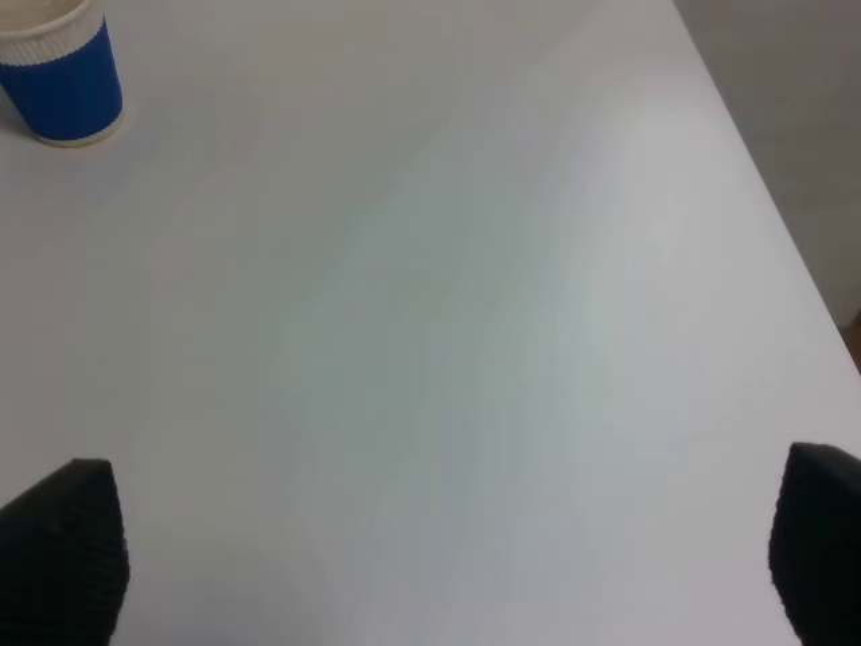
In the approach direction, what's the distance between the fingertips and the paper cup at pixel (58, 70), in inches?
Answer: 15.1in
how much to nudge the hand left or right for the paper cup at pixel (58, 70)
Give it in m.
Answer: left by 0.211m
